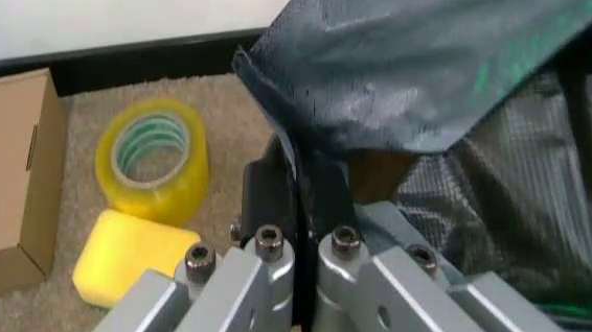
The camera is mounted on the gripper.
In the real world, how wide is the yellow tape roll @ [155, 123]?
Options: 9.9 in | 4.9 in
4.9 in
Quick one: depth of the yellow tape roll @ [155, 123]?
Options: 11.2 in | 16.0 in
16.0 in
